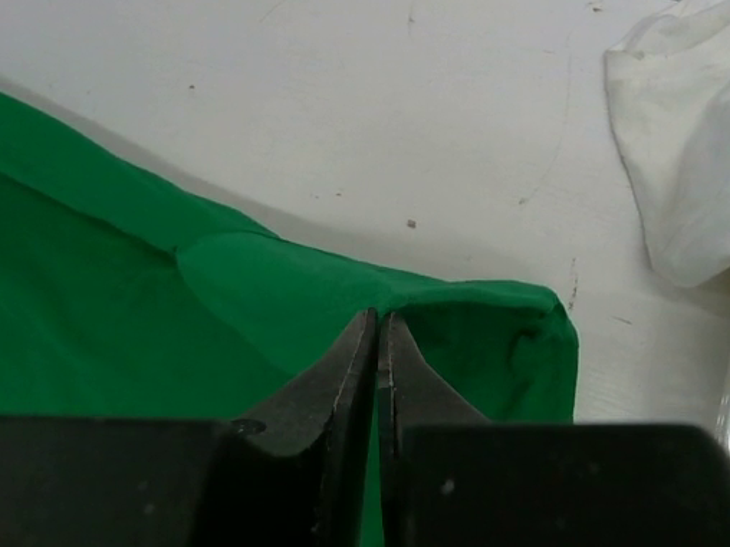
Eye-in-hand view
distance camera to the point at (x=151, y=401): 36.6 cm
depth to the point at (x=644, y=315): 32.4 cm
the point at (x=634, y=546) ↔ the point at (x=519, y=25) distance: 42.5 cm
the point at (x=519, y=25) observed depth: 39.5 cm
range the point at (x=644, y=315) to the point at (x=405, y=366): 27.0 cm
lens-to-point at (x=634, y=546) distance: 3.0 cm
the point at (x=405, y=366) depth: 10.6 cm
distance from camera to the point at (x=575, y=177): 35.6 cm
